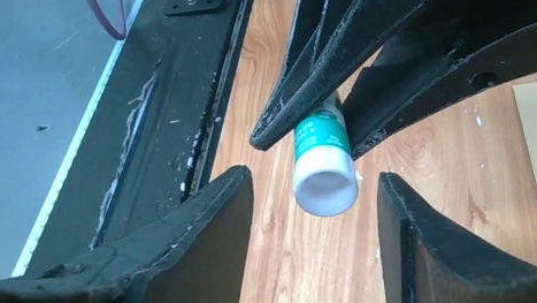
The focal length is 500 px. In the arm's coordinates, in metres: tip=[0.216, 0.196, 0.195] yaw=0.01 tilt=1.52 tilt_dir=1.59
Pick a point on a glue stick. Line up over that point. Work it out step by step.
Glue stick: pixel (325, 183)
Spot straight below the gripper: (313, 182)
Gap right in the image ~ 0.004 m
Gap up in the image ~ 0.000 m
Image right, in the arm's axes = (cos(yaw), sin(yaw)) = (cos(0.01), sin(0.01)) = (1.000, 0.010)
Image up, in the arm's axes = (-sin(yaw), cos(yaw)) = (-0.010, 1.000)
Move = gap right * image right + gap up * image up = 0.004 * (1.000, 0.010) + 0.000 * (-0.010, 1.000) = (0.004, 0.000) m
Goal = tip + move = (0.216, 0.196) + (0.004, 0.000) = (0.220, 0.196) m
Distance to move = sqrt(0.004**2 + 0.000**2) = 0.004 m
Lined up before moving (within 0.02 m)? 0.004 < 0.02, so yes
